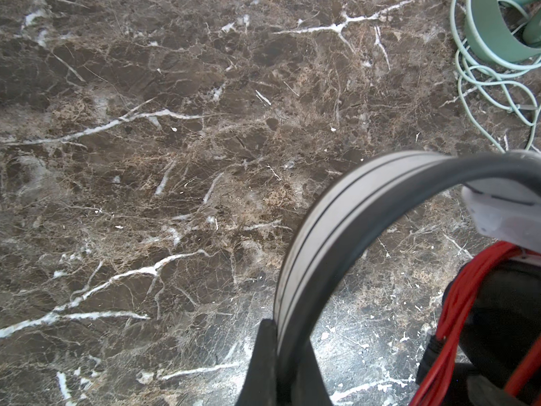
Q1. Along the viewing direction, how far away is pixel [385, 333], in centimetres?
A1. 28.9 centimetres

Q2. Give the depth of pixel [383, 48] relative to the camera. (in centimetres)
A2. 34.4 centimetres

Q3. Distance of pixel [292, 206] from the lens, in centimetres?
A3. 29.1 centimetres

